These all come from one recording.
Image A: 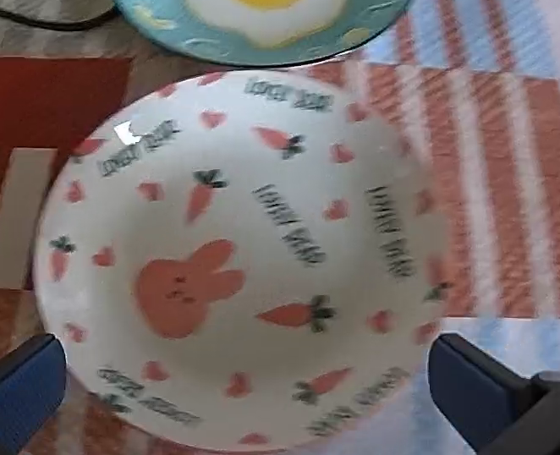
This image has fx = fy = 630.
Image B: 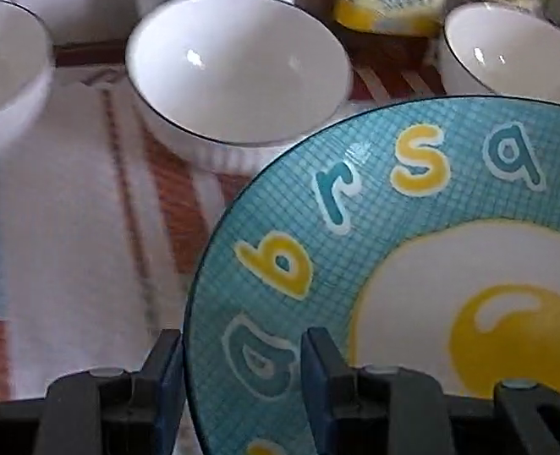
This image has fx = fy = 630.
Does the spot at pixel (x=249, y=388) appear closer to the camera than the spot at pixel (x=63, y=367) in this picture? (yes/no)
Yes
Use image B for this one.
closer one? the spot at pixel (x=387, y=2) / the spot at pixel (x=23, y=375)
spot at pixel (x=23, y=375)
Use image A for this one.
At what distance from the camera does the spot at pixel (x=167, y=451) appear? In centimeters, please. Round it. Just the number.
28
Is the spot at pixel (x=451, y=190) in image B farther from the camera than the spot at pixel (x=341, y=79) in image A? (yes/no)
No
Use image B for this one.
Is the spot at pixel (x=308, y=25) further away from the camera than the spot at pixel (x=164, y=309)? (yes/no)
Yes
